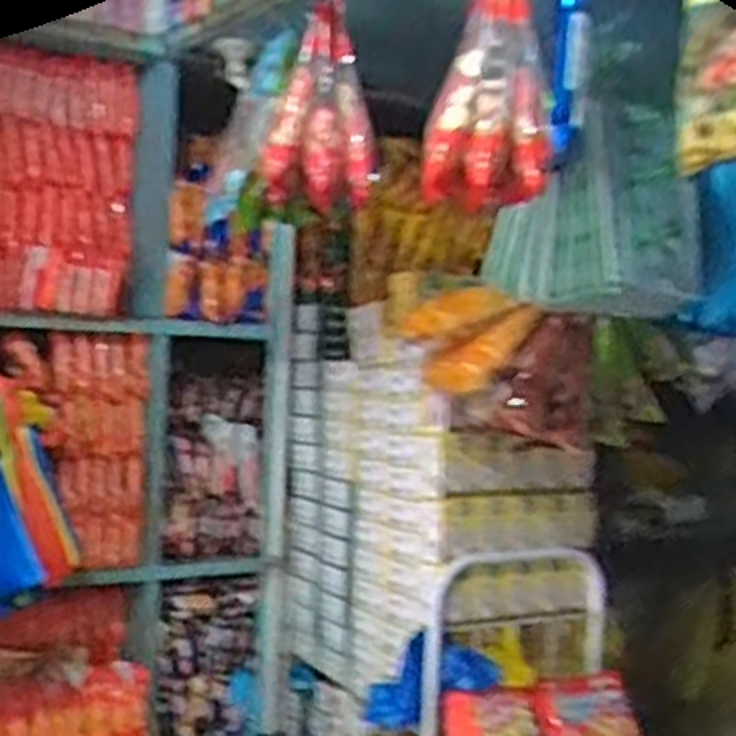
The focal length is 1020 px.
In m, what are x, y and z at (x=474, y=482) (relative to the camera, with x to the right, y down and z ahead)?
(0.142, 0.154, 1.377)

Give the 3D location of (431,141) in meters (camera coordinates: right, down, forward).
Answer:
(0.054, -0.195, 0.906)

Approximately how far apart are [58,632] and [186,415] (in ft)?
1.344

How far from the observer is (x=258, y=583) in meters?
1.673

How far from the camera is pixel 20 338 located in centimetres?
148.3

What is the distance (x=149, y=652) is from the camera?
163.8 cm

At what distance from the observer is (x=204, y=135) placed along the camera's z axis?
1566mm

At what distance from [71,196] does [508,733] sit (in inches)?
40.02

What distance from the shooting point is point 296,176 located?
1161 mm

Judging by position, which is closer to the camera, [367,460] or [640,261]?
[640,261]

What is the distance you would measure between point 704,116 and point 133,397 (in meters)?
1.037

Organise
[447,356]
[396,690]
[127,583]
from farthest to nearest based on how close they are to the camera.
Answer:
1. [127,583]
2. [396,690]
3. [447,356]

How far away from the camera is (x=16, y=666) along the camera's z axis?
1.522 metres

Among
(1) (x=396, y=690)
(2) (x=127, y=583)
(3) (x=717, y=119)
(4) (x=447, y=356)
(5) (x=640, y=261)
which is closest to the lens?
(3) (x=717, y=119)

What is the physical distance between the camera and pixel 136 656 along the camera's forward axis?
1.633 m

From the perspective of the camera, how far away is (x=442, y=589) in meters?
1.285

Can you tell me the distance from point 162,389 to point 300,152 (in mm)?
563

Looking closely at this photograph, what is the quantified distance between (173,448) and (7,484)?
0.313 meters

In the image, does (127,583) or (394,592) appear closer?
(394,592)

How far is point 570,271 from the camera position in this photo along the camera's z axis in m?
1.059

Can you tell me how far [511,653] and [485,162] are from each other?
2.576ft

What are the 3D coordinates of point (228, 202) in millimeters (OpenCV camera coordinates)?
(-167, -197, 1223)

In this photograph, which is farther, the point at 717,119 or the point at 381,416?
the point at 381,416
